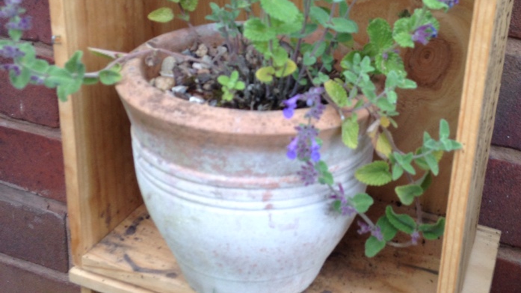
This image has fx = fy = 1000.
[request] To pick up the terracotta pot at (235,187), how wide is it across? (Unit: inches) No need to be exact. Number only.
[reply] 10
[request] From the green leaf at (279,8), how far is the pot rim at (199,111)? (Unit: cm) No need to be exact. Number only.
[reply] 11
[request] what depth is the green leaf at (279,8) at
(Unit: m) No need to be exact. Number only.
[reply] 0.82
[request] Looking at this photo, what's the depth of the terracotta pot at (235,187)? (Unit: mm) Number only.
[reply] 863
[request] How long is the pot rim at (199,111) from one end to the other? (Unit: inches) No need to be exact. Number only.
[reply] 8
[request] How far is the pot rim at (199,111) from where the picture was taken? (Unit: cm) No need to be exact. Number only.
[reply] 85
